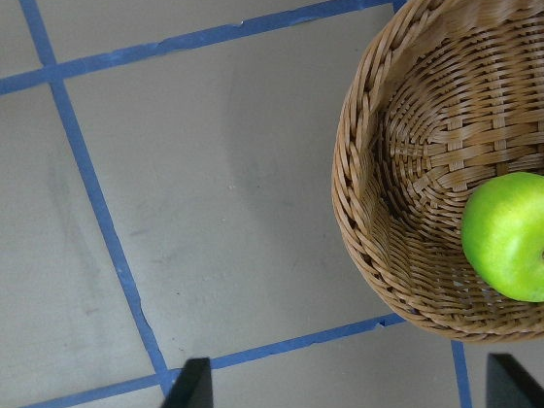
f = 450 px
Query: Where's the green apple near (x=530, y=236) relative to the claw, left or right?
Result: From what I can see, right.
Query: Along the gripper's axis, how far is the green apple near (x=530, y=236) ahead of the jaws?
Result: I'd say 11.6 cm.
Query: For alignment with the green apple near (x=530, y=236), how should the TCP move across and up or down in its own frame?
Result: You'd move 11.9 cm right and 2.5 cm up.
